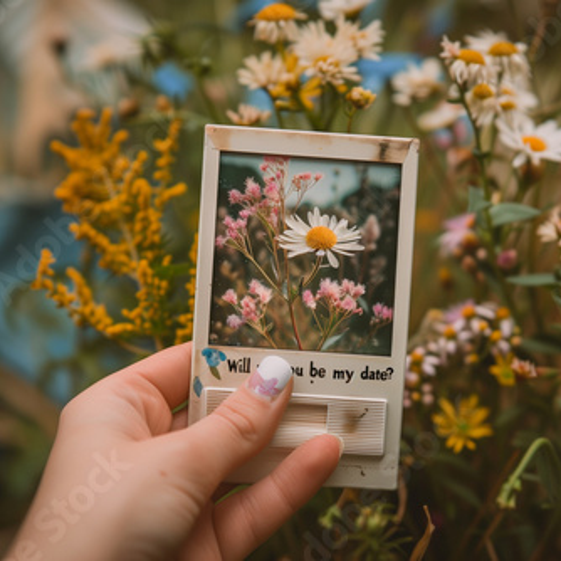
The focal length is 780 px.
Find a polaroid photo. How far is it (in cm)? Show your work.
Position in the image: (309, 286)
Edge pixels: (293, 131), (330, 484)
Span in pixels = sqrt((330 - 293)^2 + (484 - 131)^2) = 355 px
Actual span: about 12.0 cm
Depth = focal length * actual span / span in pixels = 780 * 12.0 / 355 = 26.4 cm
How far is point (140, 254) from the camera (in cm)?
28.1
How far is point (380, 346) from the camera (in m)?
0.263
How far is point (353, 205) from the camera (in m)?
0.262
